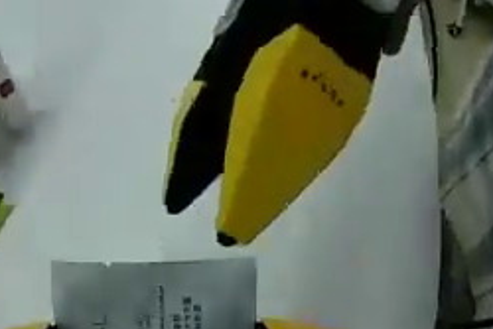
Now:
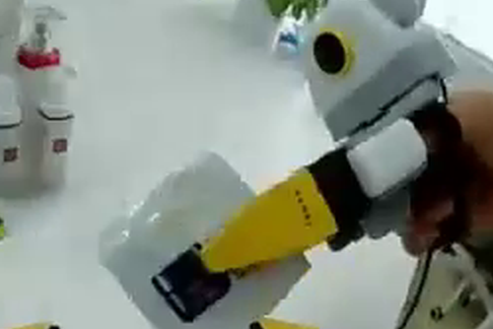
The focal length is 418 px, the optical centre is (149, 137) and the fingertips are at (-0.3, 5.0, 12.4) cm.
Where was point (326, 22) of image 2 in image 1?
out of view
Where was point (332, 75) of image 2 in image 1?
out of view
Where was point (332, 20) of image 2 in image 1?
out of view
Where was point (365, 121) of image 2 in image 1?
out of view
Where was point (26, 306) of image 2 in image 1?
[69, 257]
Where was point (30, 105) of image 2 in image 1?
out of view
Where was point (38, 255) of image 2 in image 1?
[54, 199]
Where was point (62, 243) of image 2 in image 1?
[69, 171]
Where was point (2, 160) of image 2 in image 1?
out of view
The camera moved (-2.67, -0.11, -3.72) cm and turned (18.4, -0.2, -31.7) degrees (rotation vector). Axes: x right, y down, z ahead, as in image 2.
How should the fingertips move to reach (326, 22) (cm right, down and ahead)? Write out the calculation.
In image 1: out of view, so can't triangulate
Estimated depth ≈ 19.7 cm
Right of the camera ≈ 9.2 cm
Down from the camera ≈ -5.9 cm
Offset = (right, down, depth) - fingertips = (9.2, -5.9, 19.7) - (-0.3, 5.0, 12.4) = (9.5, -10.9, 7.3) cm
Would the fingertips close on that exact spot? no
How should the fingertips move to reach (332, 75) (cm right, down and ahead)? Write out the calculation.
In image 1: out of view, so can't triangulate
Estimated depth ≈ 20.4 cm
Right of the camera ≈ 9.7 cm
Down from the camera ≈ -3.2 cm
Offset = (right, down, depth) - fingertips = (9.7, -3.2, 20.4) - (-0.3, 5.0, 12.4) = (10.0, -8.2, 8.0) cm
Would the fingertips close on that exact spot? no
